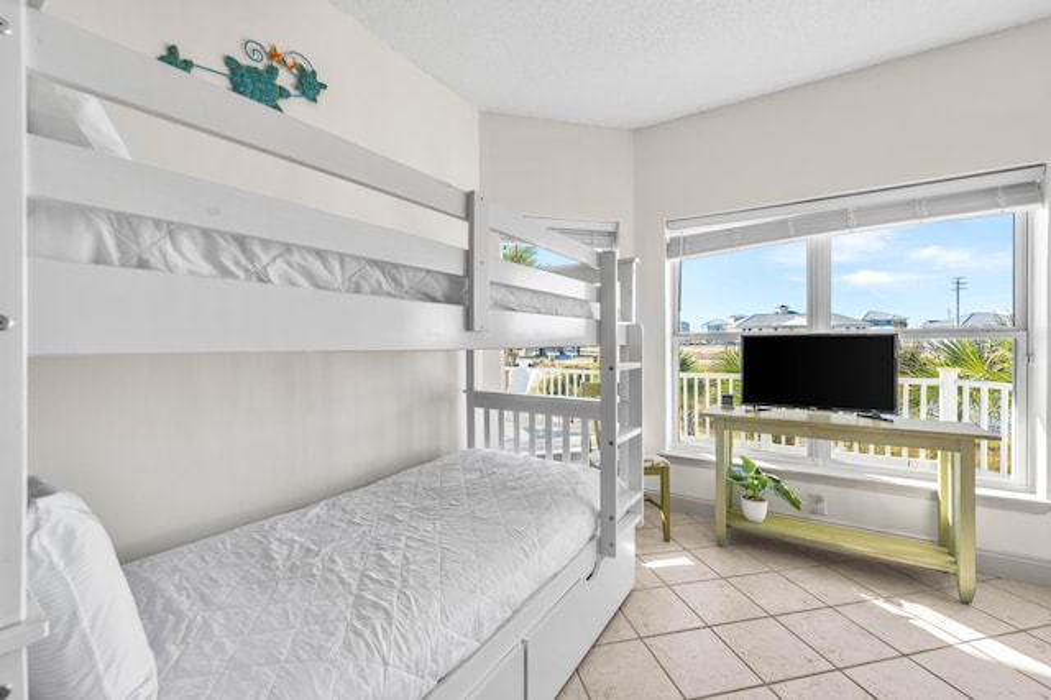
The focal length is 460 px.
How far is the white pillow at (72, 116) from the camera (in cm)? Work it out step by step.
Opposite edges: (27, 116), (125, 143)
Real span: about 14.1 cm
Span in the image = sqrt((125 - 27)^2 + (143 - 116)^2) = 102 px
Distance from the camera = focal length * real span / span in the image = 460 * 14.1 / 102 = 63.6 cm
